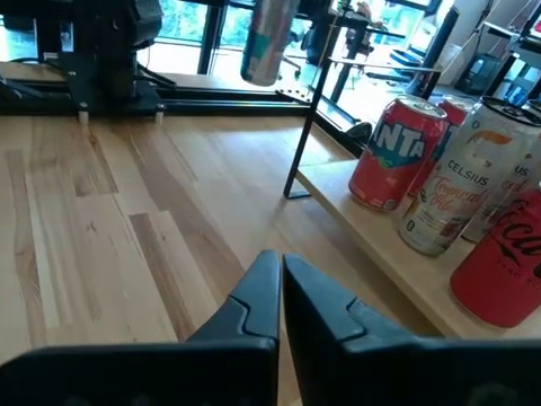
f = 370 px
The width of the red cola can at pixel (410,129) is 6 centimeters.
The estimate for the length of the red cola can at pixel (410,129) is 13 centimeters.
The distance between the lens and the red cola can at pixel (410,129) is 36 centimeters.
